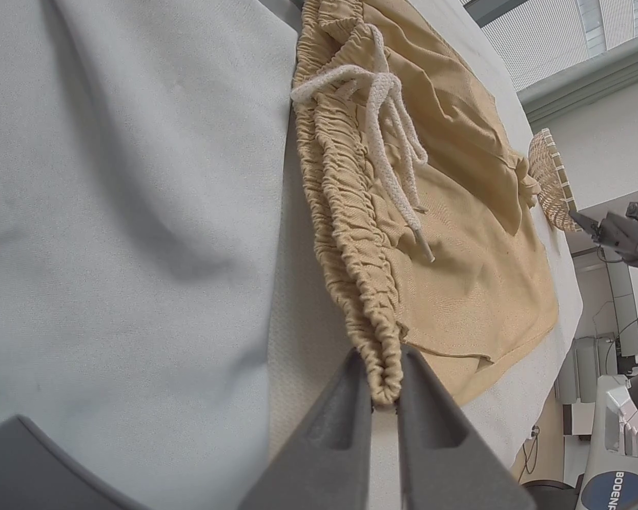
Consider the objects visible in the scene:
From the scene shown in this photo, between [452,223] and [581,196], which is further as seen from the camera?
[581,196]

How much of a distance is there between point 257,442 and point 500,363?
0.211 m

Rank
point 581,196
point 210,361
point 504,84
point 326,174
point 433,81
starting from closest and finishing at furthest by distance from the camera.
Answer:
point 210,361 < point 326,174 < point 433,81 < point 504,84 < point 581,196

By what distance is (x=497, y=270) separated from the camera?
219 mm

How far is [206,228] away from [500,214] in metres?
0.272

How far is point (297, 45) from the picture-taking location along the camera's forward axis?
0.386 ft

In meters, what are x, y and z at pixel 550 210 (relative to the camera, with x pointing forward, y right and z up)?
(0.433, 0.499, 0.081)

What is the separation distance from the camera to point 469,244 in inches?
7.35

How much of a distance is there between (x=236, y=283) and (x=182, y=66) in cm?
7.5

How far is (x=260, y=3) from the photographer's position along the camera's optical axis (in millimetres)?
92

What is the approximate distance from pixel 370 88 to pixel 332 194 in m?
0.060

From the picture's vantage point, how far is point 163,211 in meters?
0.073

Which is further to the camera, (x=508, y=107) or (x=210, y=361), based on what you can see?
(x=508, y=107)

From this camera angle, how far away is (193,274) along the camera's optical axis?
0.258 ft

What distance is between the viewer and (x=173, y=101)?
0.239 ft

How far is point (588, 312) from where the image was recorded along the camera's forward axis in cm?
162.7

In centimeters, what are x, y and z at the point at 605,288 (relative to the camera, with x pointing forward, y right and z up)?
(148.5, 243.2, -42.3)

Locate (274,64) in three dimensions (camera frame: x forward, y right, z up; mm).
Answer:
(107, -25, 88)

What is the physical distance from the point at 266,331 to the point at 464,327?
127mm

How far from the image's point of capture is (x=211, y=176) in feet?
0.274

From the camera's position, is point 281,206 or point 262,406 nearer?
point 262,406

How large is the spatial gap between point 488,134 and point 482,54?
2.168ft

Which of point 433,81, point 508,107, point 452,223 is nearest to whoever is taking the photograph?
point 433,81
